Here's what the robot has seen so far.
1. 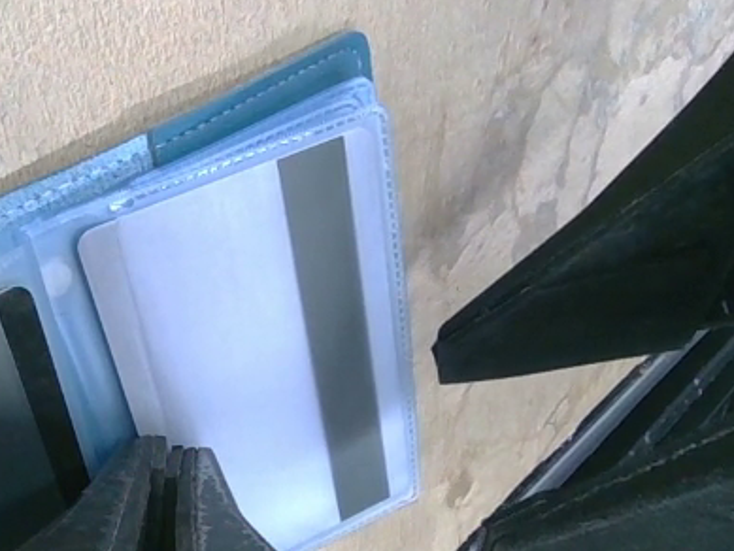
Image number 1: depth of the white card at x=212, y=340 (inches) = 6
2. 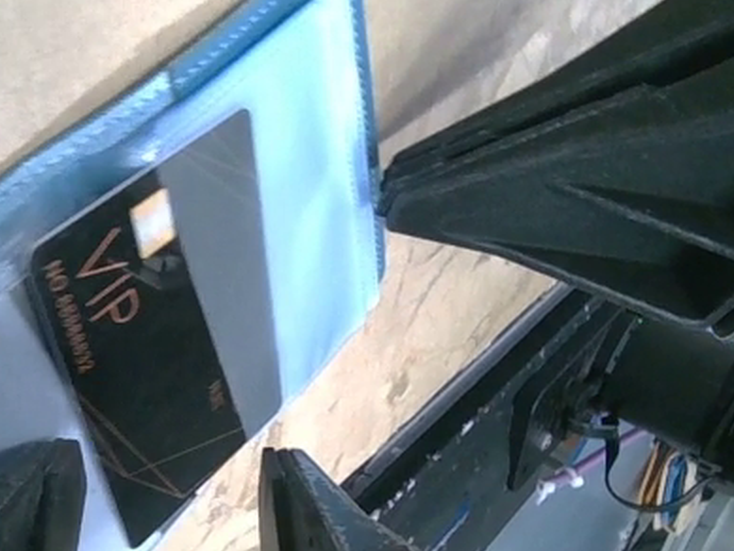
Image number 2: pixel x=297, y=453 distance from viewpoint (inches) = 5
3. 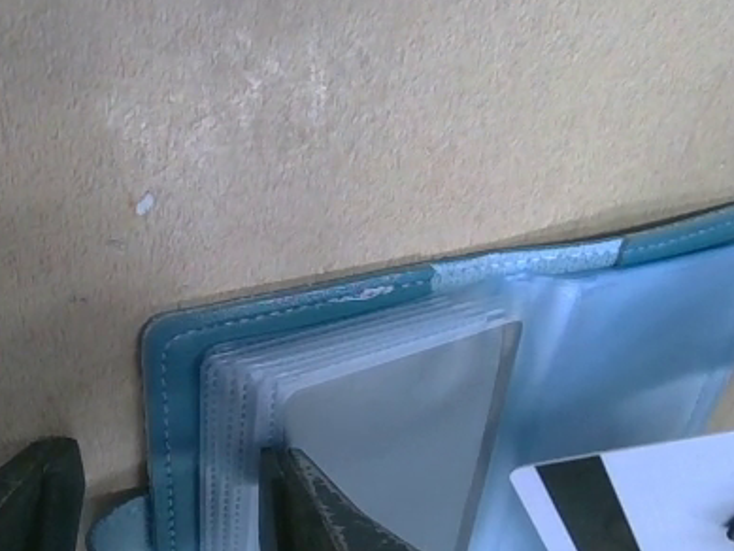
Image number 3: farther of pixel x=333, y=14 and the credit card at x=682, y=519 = credit card at x=682, y=519
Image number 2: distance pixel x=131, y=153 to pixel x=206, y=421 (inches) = 3
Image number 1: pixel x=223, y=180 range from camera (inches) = 5
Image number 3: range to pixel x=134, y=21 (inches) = 4
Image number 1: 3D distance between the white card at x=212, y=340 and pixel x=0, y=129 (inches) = 2
